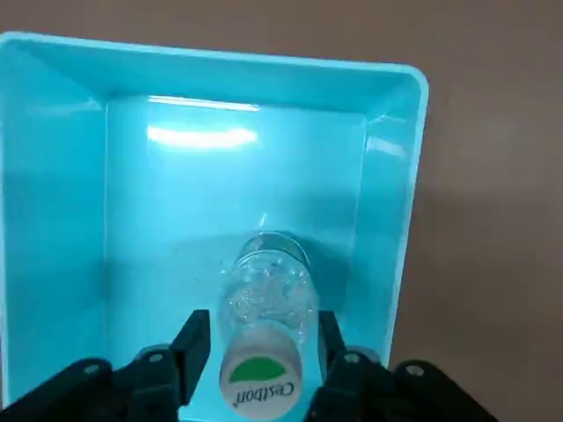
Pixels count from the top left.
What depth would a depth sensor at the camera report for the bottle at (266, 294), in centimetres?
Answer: About 16.6 cm
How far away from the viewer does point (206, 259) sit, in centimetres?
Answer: About 30.6 cm
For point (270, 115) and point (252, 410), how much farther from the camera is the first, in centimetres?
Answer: About 16.0 cm
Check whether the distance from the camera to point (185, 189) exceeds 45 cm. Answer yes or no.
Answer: No
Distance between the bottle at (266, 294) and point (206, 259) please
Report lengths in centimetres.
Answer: About 15.3 cm
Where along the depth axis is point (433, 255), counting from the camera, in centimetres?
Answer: About 30.1 cm
